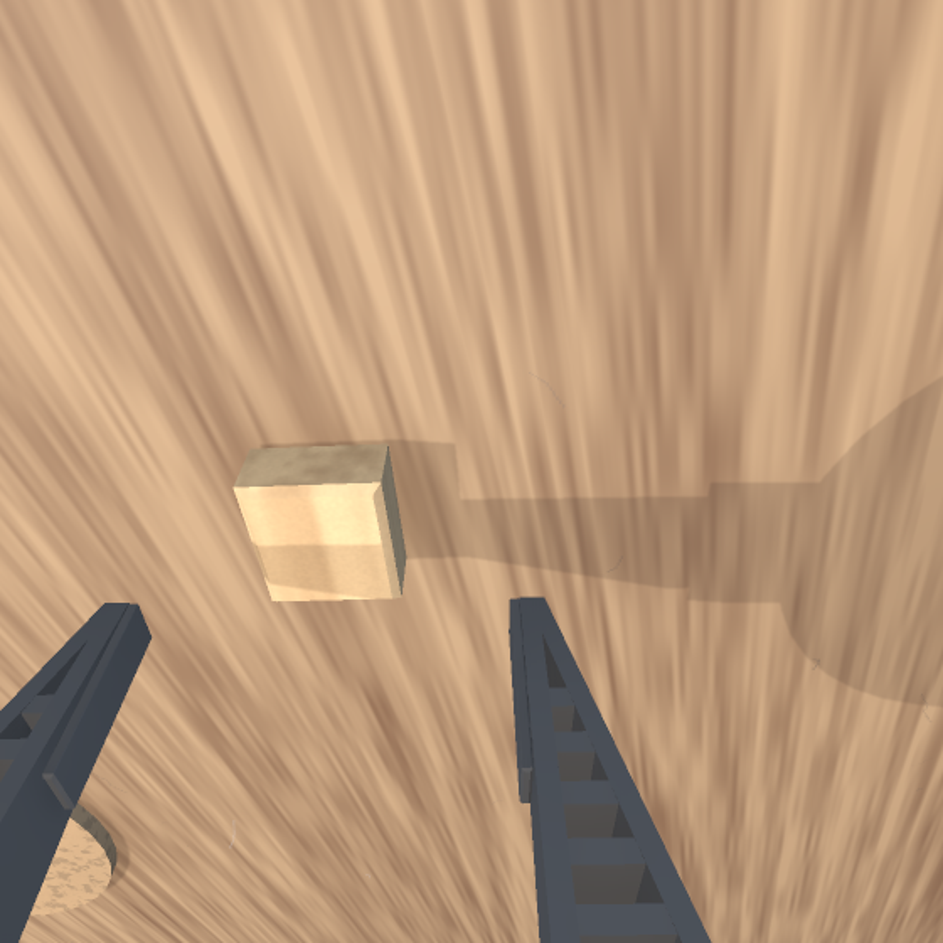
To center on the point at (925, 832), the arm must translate right.
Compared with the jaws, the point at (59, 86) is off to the left.
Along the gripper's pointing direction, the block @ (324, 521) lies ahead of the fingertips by 0.5 inches.
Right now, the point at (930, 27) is 3.9 inches from the gripper tips.
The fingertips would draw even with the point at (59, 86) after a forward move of 0.9 inches.
